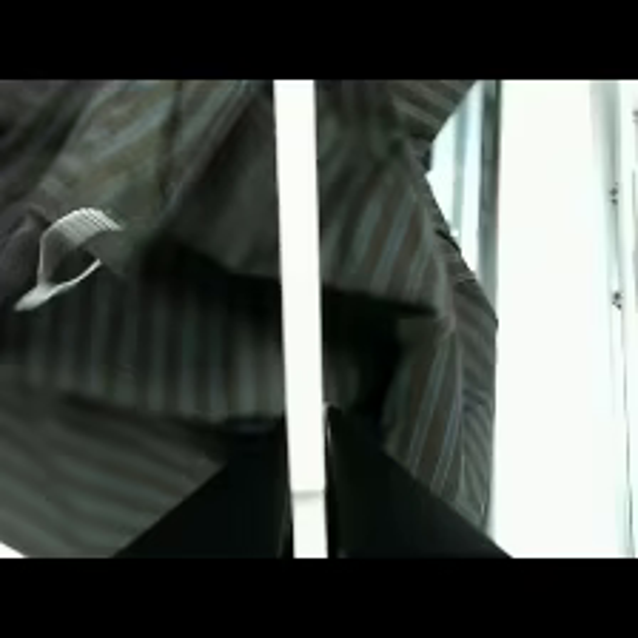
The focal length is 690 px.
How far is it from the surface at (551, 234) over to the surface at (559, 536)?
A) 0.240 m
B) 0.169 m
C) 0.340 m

B

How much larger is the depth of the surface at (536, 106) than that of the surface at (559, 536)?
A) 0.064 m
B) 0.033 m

A

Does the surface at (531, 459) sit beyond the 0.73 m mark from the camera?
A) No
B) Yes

A

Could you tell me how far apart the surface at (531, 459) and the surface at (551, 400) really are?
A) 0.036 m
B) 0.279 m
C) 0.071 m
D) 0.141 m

A

